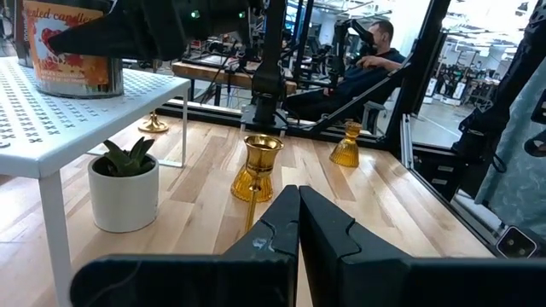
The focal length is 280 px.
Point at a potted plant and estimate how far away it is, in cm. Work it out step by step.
Pixel: (124, 170)
Edges: (122, 150), (128, 231)
Size in the image = sqrt((128 - 122)^2 + (231 - 150)^2) = 81 px
Physical size ≈ 9.8 cm
Distance = focal length * physical size / size in the image = 280 * 9.8 / 81 = 33.9 cm
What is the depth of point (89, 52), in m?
0.248
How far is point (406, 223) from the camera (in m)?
0.458
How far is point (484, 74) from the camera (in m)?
2.972
